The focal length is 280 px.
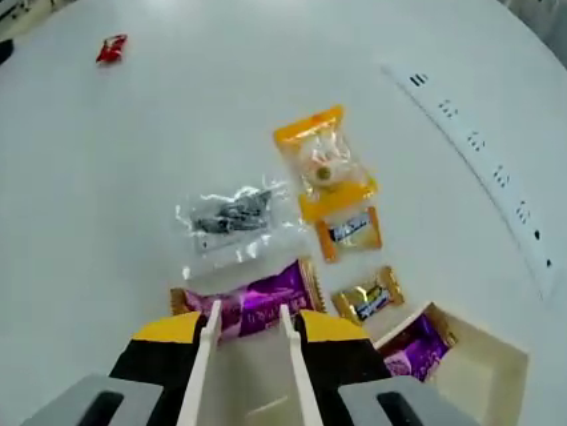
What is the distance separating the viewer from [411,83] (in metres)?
0.238

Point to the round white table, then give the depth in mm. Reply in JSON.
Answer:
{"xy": [85, 160], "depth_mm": 188}

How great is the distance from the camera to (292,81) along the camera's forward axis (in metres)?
0.226

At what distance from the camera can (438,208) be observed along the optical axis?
193mm

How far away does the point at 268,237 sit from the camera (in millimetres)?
178

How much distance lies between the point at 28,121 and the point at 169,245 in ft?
0.761

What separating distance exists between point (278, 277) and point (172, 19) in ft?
1.018

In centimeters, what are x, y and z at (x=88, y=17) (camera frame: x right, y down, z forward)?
(-28.5, -28.7, 26.8)

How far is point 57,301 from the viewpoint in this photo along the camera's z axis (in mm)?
149

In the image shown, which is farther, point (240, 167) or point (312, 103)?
point (312, 103)

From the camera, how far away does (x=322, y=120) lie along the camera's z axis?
0.186 metres

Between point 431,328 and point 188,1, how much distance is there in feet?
1.371

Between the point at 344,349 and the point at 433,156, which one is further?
the point at 433,156

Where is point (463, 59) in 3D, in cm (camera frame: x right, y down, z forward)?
(24.0, -18.5, 26.8)

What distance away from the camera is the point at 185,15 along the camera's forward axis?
0.262 m

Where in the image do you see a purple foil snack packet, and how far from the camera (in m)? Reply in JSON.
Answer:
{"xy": [252, 302], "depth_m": 0.156}

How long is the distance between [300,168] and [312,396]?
0.483 ft

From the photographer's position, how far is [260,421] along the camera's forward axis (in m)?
0.135

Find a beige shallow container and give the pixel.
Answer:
(471, 366)

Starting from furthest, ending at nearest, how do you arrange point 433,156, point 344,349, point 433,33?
point 433,33 → point 433,156 → point 344,349
